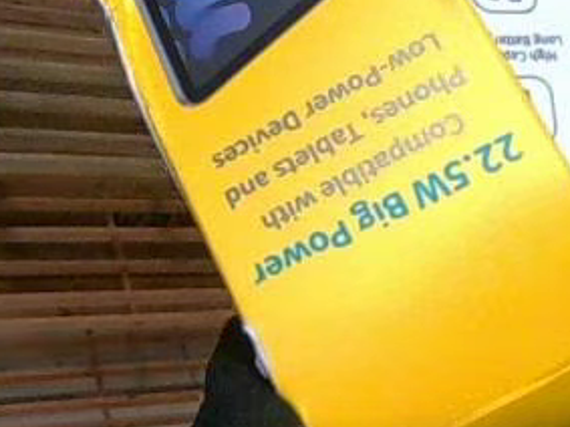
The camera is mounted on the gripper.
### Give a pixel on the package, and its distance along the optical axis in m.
column 383, row 198, 0.077 metres

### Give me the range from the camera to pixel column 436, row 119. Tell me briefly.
It's 0.079 metres away.

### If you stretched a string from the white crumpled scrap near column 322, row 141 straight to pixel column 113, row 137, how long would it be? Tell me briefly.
I can't find the white crumpled scrap in this picture.

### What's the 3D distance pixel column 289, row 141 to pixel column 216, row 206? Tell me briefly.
Straight line: 0.009 metres.

